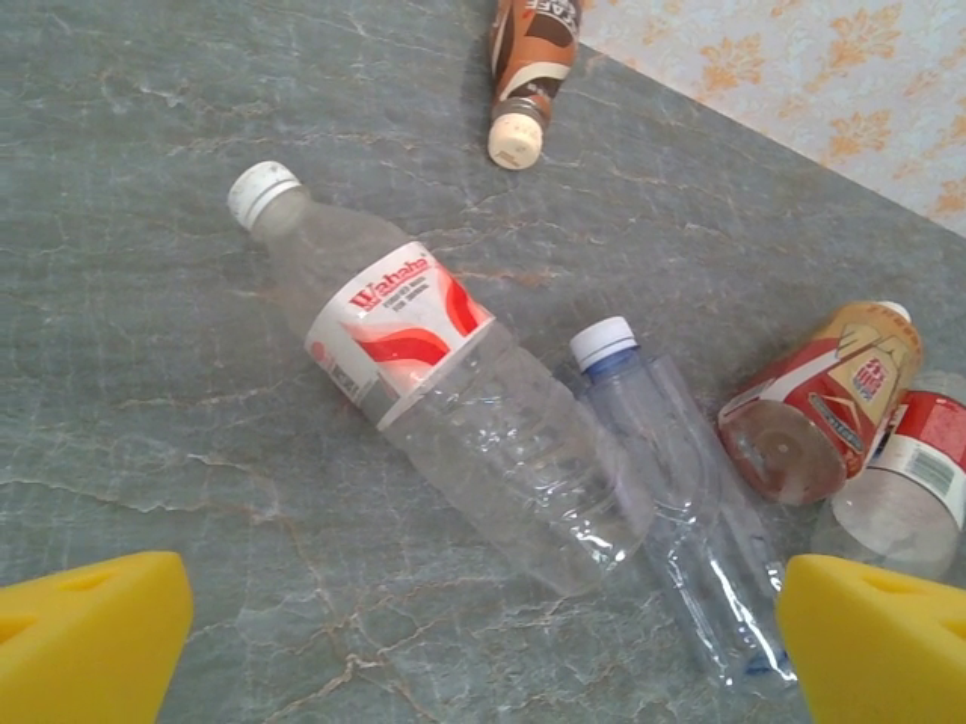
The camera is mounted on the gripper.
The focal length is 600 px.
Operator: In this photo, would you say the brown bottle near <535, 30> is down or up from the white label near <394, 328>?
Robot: Up.
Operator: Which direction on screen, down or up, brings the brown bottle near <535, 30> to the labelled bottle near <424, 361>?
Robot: Down.
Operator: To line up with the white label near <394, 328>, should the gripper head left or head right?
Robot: Left.
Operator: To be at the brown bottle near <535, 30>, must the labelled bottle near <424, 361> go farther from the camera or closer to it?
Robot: Farther.
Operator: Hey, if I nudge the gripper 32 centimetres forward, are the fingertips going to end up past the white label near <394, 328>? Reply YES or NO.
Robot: YES.
